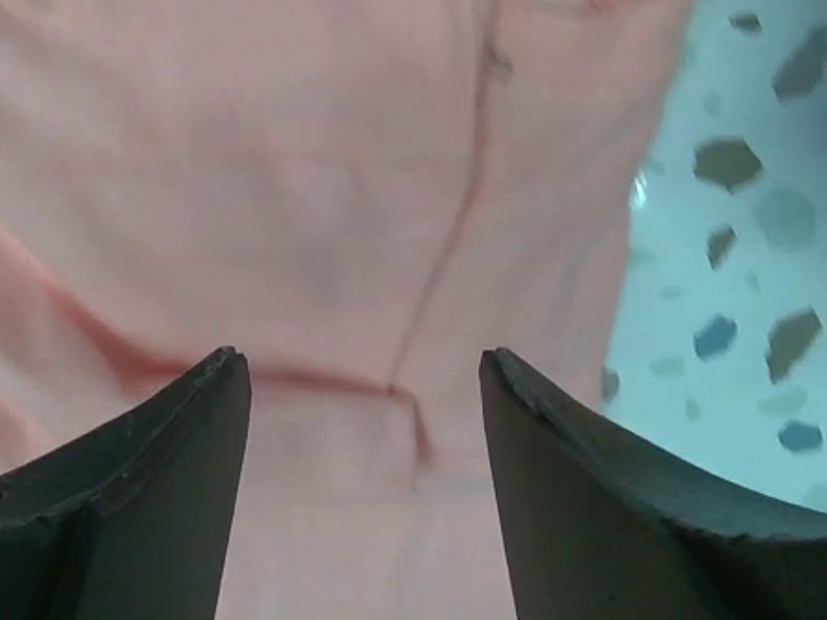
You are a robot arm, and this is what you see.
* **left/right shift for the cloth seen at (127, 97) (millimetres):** left: 71
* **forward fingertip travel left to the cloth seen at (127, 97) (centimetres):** 10.0
